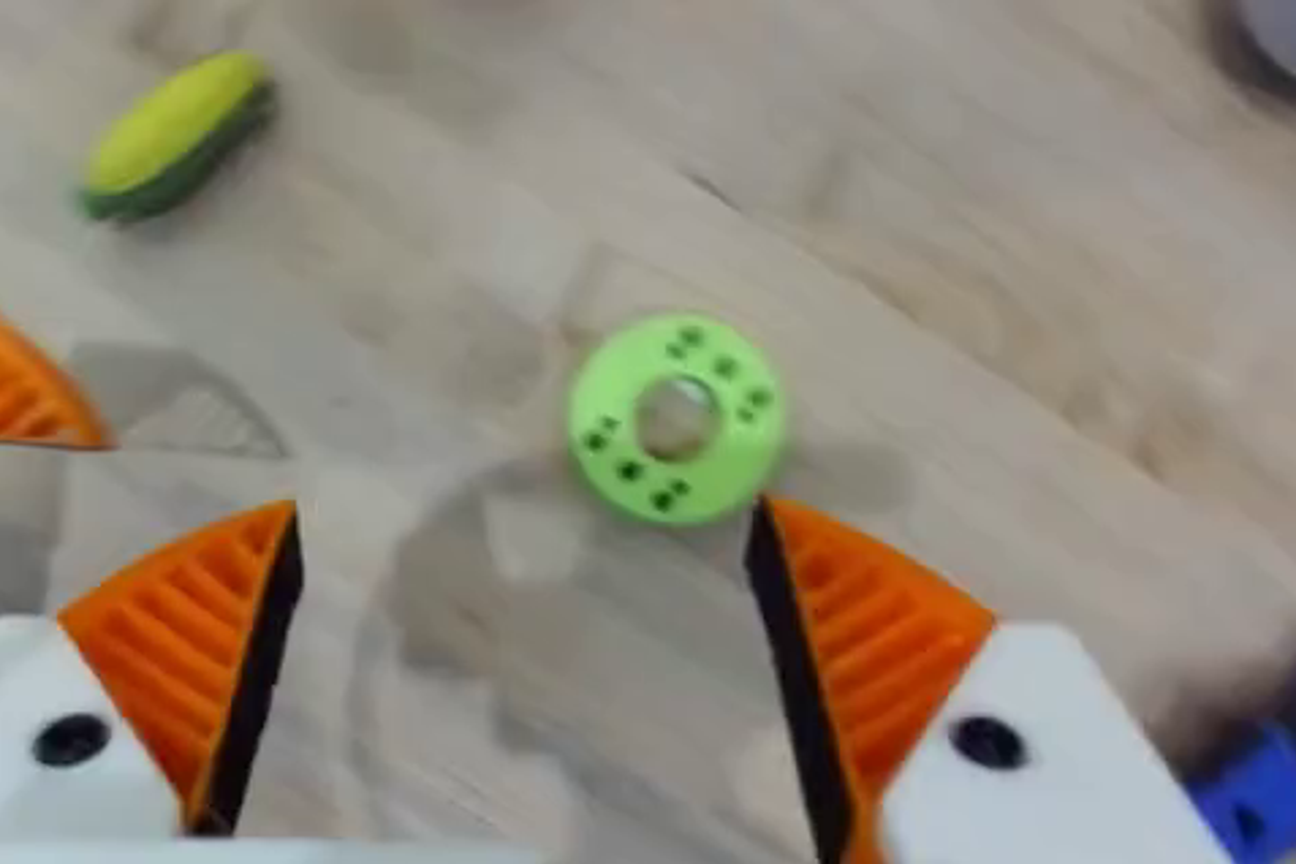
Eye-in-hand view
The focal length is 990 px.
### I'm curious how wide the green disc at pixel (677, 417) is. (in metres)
0.089 metres

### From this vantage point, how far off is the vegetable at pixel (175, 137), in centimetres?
40.3 centimetres

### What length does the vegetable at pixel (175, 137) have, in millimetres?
94 millimetres

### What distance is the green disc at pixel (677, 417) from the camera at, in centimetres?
42.7 centimetres

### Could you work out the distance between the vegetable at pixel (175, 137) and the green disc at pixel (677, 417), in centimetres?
23.8 centimetres

